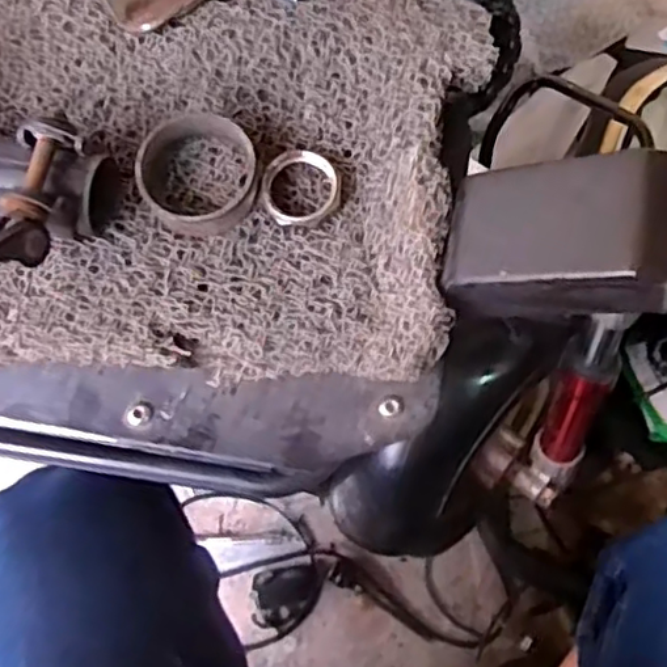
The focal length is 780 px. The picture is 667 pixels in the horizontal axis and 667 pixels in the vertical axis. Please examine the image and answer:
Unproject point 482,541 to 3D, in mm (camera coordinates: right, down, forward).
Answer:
(155, 211, 830)

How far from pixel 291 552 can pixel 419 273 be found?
59.3 centimetres

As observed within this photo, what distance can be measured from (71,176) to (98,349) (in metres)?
0.07

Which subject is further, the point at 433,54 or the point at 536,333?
the point at 536,333

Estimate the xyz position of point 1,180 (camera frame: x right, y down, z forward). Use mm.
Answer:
(-136, -64, 321)

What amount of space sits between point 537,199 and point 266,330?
0.12m

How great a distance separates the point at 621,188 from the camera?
10.33 inches

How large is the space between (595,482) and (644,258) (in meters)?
0.61

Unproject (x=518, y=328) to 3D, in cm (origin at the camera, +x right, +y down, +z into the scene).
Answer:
(13.8, -0.5, 58.1)

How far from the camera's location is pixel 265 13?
1.199 ft

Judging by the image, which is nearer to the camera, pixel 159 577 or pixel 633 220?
pixel 633 220

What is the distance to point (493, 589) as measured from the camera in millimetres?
834

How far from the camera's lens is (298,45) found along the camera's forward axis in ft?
1.18

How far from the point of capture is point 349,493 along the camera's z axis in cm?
62.6

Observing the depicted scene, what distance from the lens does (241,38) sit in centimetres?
36.0

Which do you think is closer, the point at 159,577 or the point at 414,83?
the point at 414,83

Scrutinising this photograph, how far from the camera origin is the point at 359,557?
0.85 metres

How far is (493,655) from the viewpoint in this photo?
82.3 cm

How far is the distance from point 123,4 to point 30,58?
0.05 meters

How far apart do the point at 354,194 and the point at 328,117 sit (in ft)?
0.13

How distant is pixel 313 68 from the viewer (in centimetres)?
35.5

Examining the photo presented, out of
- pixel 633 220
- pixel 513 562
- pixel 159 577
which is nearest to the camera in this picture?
pixel 633 220

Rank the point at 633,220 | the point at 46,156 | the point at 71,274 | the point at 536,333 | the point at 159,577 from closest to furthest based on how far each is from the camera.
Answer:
1. the point at 633,220
2. the point at 46,156
3. the point at 71,274
4. the point at 159,577
5. the point at 536,333
